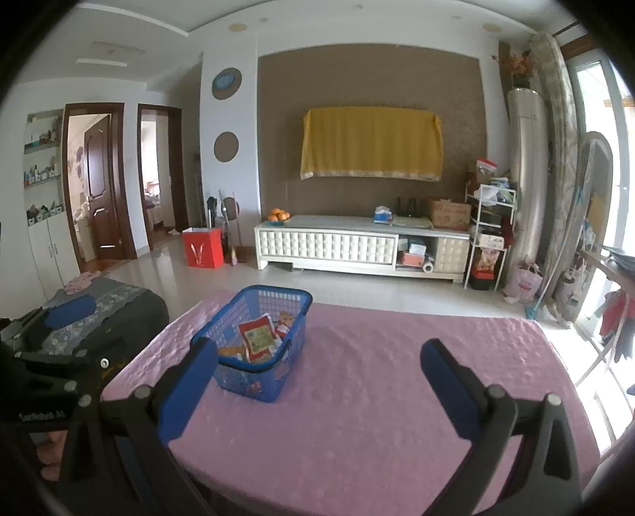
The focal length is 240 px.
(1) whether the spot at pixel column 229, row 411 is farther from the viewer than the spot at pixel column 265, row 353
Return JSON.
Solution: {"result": false}
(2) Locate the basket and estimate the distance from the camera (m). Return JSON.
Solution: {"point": [254, 357], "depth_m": 0.5}
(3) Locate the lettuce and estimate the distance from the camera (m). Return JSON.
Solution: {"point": null, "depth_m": null}
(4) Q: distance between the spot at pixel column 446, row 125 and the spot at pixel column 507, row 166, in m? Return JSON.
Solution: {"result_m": 0.6}
